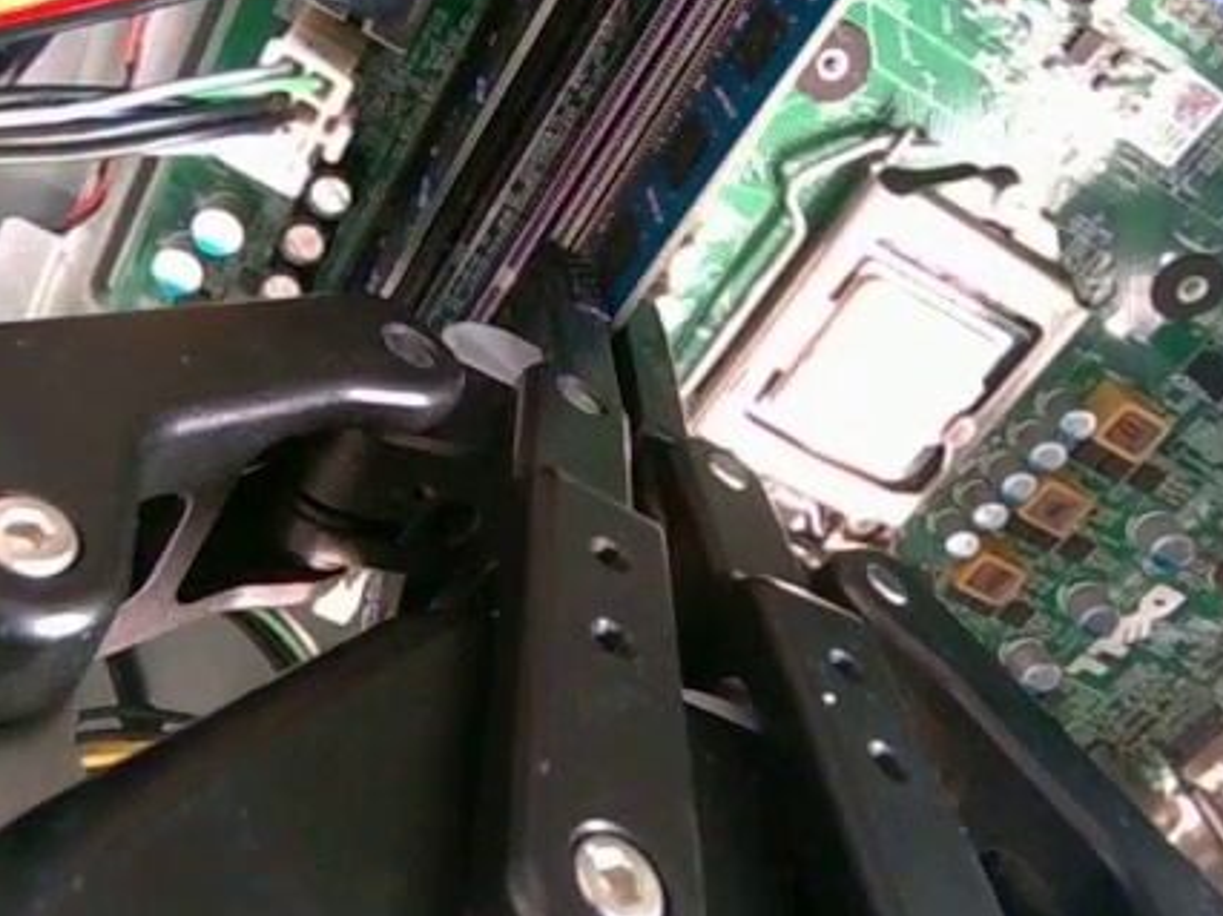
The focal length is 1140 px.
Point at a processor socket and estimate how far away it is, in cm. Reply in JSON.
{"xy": [917, 325], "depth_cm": 18.4}
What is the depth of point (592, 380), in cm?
13.6
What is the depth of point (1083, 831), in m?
0.094
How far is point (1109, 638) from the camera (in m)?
0.225
